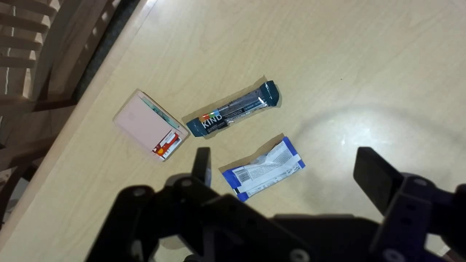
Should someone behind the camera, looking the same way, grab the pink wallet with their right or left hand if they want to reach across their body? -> Right
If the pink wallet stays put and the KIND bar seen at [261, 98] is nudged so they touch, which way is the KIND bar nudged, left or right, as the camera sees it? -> Left
